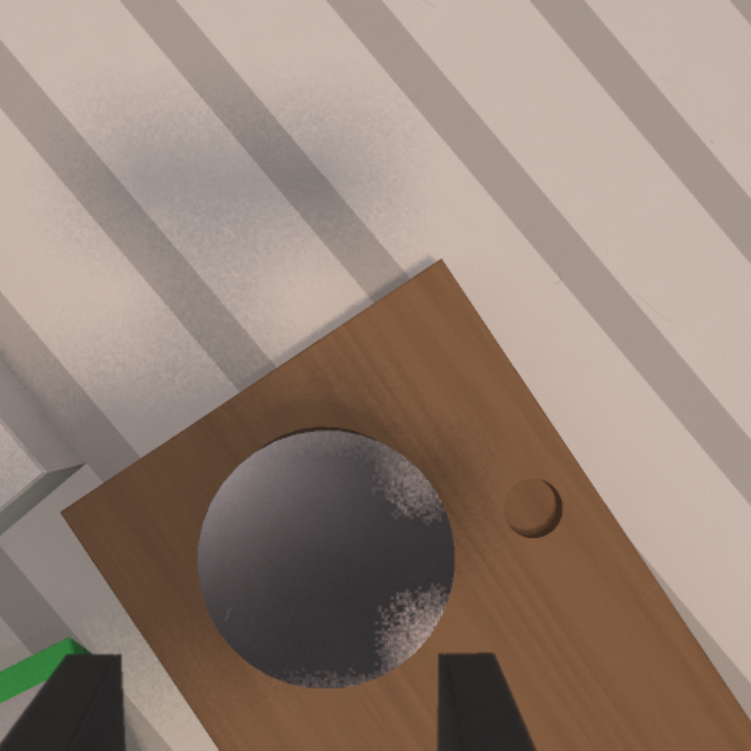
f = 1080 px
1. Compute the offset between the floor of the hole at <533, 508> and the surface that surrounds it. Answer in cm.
0.8 cm
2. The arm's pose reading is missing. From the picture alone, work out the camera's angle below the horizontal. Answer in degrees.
86°
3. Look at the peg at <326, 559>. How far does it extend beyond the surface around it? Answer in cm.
4.8 cm
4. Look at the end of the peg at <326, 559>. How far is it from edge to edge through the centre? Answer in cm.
5.4 cm
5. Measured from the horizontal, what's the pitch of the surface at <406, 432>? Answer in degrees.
0°
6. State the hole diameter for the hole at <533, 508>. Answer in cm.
1.5 cm
